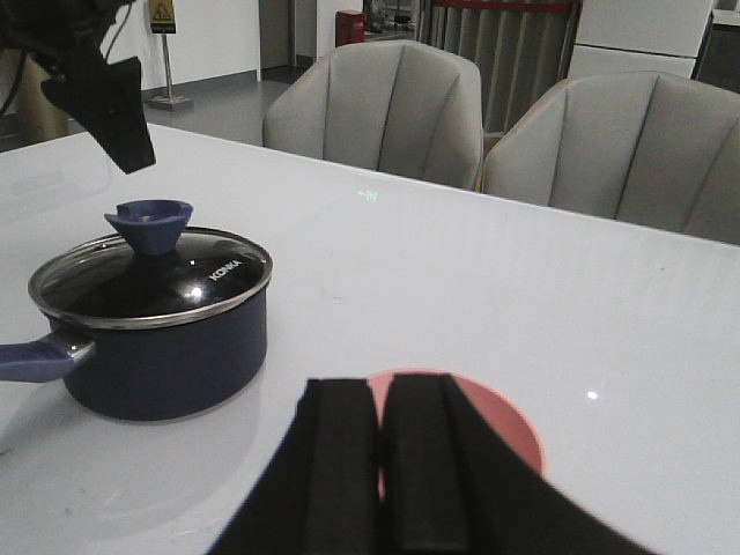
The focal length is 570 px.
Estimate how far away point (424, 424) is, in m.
0.094
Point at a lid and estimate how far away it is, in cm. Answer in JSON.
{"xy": [111, 283], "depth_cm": 39.6}
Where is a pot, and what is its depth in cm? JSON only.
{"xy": [153, 306], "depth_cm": 38.0}
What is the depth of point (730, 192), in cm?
93.0
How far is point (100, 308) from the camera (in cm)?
37.7
